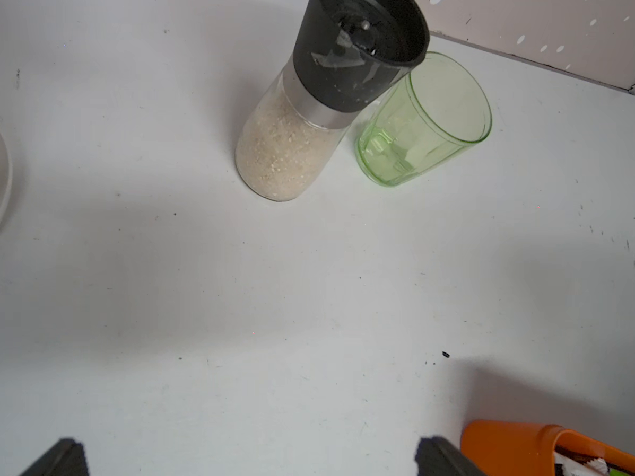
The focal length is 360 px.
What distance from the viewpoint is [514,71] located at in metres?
0.516

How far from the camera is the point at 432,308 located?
30.4cm

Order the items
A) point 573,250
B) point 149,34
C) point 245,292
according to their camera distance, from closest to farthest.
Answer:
point 245,292 < point 149,34 < point 573,250

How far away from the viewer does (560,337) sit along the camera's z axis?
0.362 meters

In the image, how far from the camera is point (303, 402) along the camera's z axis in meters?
0.224

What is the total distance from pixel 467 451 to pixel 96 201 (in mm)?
294

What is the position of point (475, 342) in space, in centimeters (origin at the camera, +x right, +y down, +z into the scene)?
(12.2, 7.9, 31.1)

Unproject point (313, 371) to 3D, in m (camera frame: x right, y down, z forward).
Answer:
(-0.005, 0.082, 0.235)

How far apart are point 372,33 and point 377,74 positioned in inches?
1.24

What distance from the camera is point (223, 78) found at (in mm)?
284

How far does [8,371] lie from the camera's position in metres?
0.152

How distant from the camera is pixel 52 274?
177 mm

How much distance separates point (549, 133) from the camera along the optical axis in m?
0.498

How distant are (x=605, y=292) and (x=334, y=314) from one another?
32.0cm

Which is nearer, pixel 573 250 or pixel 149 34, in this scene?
pixel 149 34

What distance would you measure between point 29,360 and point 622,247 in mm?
577

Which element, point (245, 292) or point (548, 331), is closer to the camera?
point (245, 292)

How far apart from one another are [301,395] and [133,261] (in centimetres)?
13.1

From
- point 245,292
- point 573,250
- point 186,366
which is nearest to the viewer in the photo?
point 186,366

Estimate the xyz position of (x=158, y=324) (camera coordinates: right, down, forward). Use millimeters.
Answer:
(-94, 48, 196)

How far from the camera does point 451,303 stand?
316 millimetres

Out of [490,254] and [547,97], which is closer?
[490,254]

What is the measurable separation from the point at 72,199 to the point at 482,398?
31.9 centimetres
